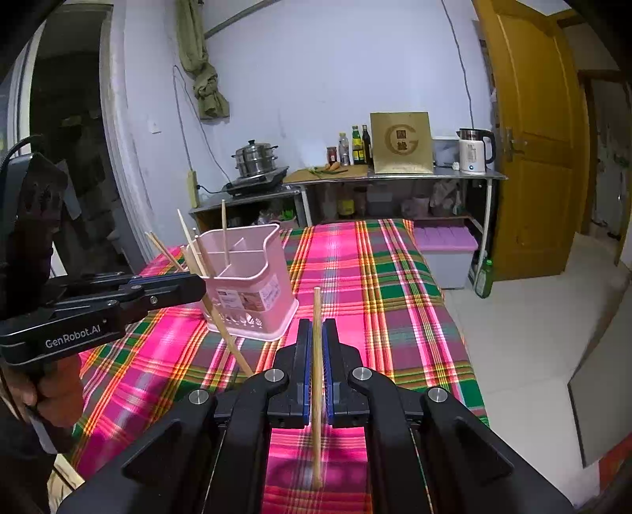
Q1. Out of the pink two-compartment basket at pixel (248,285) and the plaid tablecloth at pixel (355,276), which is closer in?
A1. the pink two-compartment basket

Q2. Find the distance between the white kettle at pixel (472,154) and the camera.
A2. 90.2 centimeters

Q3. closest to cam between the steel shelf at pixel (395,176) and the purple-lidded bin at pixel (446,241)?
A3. the steel shelf

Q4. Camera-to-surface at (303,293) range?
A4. 41.9 centimeters

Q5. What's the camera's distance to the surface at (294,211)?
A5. 131.1 centimeters

